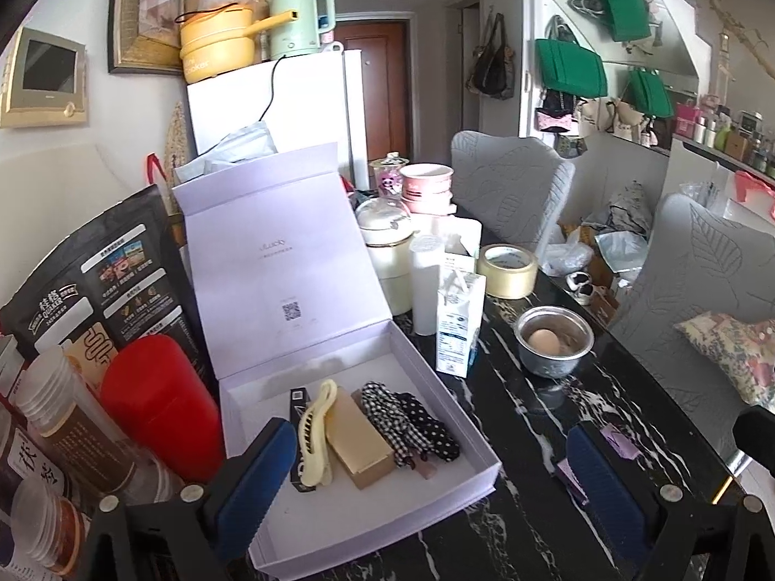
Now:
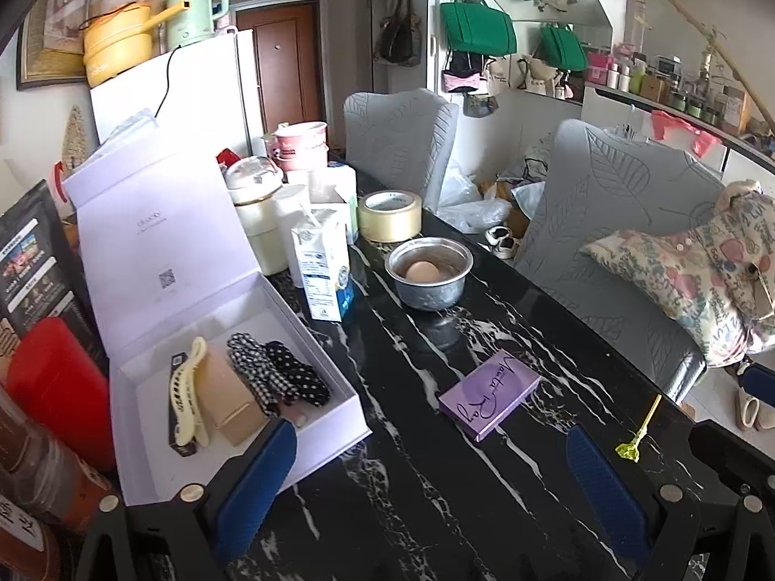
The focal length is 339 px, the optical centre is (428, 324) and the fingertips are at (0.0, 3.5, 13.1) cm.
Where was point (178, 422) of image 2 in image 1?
[303, 461]
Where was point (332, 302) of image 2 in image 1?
[463, 360]
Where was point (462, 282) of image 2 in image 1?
[582, 356]
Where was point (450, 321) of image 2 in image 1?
[563, 388]
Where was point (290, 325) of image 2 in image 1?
[423, 380]
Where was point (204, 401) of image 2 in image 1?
[334, 446]
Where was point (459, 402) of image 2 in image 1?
[573, 470]
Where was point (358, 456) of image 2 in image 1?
[481, 510]
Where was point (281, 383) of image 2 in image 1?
[419, 439]
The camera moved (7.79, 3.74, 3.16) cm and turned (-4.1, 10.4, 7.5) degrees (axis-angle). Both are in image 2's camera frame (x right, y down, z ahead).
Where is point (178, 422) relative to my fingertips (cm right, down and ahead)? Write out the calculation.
Match in image 1: (303, 461)
Lens distortion: too large to triangulate
Estimated depth ≈ 23.8 cm
Right of the camera ≈ -22.8 cm
Down from the camera ≈ 9.0 cm
Offset = (right, down, depth) - fingertips = (-22.8, 9.0, 23.8) - (0.0, 3.5, 13.1) = (-22.8, 5.5, 10.7) cm
If I closed now, would that point be between the fingertips? no
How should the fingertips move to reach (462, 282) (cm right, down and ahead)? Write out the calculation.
Match in image 1: (582, 356)
Lens distortion: too large to triangulate
Estimated depth ≈ 37.6 cm
Right of the camera = (x - centre x) * depth / focal length = (462 - 428) * 37.6 / 339 = 3.8 cm
Down from the camera = (y - centre y) * depth / focal length = (282 - 324) * 37.6 / 339 = -4.7 cm
Offset = (right, down, depth) - fingertips = (3.8, -4.7, 37.6) - (0.0, 3.5, 13.1) = (3.8, -8.2, 24.5) cm
If I closed now, would that point be between the fingertips? no
